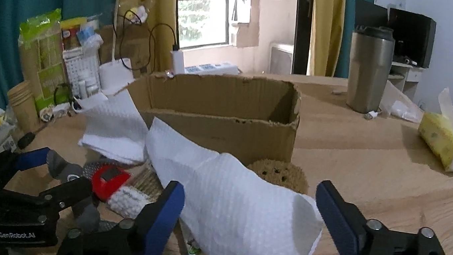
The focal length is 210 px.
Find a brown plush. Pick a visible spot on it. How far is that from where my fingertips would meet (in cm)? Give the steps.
Where the fingertips would meet: pixel (251, 183), depth ~ 12.9 cm
Brown plush: pixel (279, 171), depth ~ 19.0 cm
Ahead = object depth - fingertip depth = 19.0 - 12.9 = 6.1 cm
Right of the fingertips ~ 2.7 cm
Down from the fingertips ~ 0.6 cm
Total distance = sqrt(ahead**2 + right**2 + down**2) = sqrt(6.1**2 + 2.7**2 + 0.6**2) = 6.7 cm
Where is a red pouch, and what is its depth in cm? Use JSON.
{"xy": [108, 179], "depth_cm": 17.1}
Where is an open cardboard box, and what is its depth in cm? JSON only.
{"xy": [219, 122], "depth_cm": 19.3}
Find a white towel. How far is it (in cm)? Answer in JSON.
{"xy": [239, 205], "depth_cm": 11.6}
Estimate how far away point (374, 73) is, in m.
0.32
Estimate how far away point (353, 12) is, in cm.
90.7
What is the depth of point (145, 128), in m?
0.22
